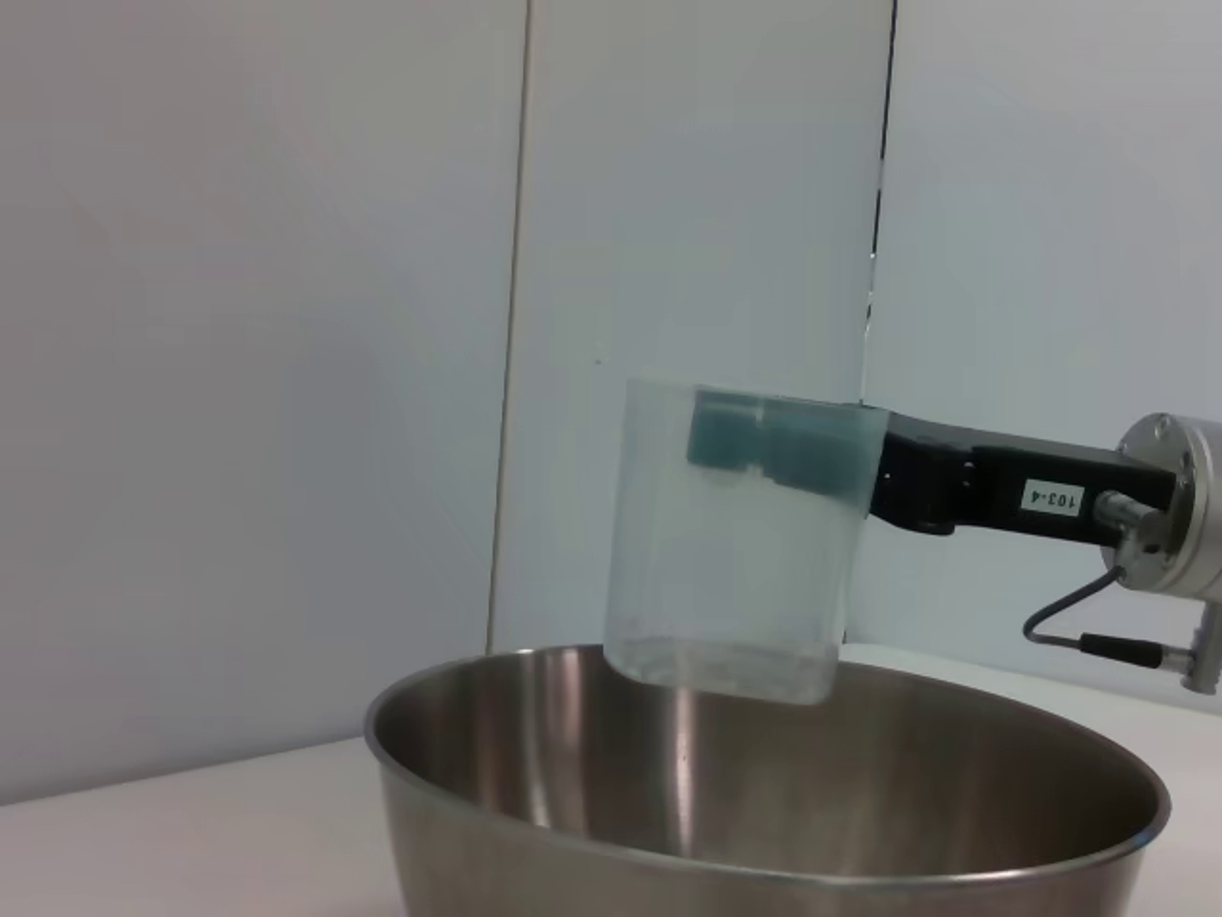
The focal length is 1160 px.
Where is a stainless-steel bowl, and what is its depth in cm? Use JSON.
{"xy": [558, 788], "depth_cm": 39.3}
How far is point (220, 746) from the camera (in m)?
0.553
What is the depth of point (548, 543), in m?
0.700
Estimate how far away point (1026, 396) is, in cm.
85.6
